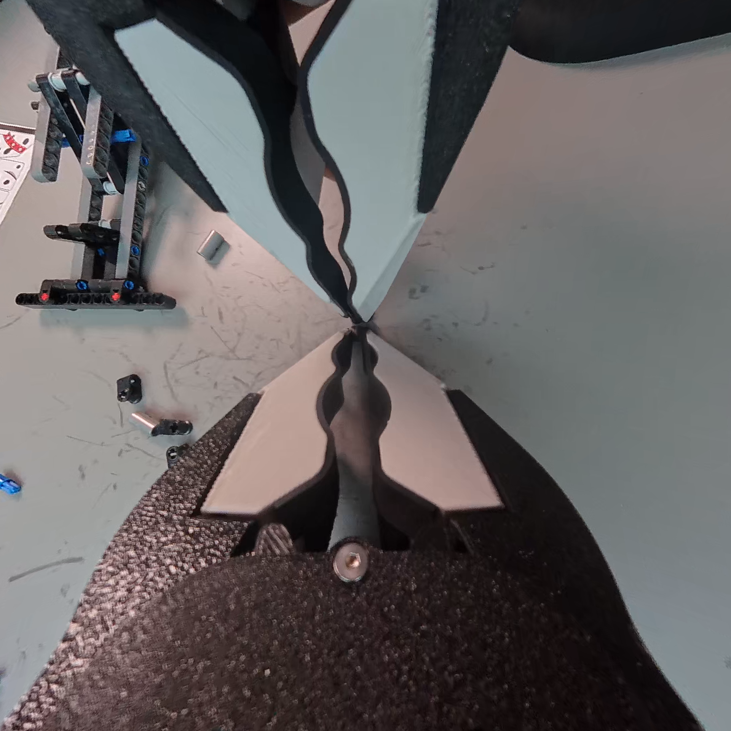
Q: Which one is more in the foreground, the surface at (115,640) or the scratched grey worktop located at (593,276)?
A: The surface at (115,640).
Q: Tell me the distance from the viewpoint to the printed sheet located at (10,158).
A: Approx. 230 mm.
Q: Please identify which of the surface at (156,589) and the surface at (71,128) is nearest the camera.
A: The surface at (156,589).
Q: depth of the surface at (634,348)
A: Approx. 133 mm.
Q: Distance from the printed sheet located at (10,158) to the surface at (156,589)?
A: Approx. 351 mm.
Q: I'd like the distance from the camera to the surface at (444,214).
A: Approx. 162 mm.
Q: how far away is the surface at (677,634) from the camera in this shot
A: Approx. 111 mm.
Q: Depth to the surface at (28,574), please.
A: Approx. 159 mm.
